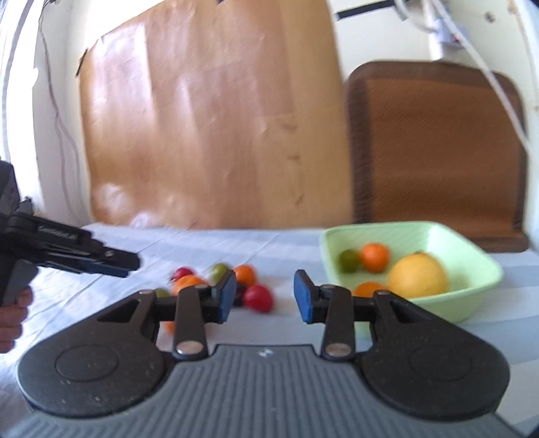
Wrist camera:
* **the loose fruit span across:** 32 mm
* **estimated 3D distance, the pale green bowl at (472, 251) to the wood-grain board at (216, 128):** 481 mm
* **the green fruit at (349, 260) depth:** 291 mm
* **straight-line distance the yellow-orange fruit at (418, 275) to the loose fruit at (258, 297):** 152 mm
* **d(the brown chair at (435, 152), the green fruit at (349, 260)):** 249 mm
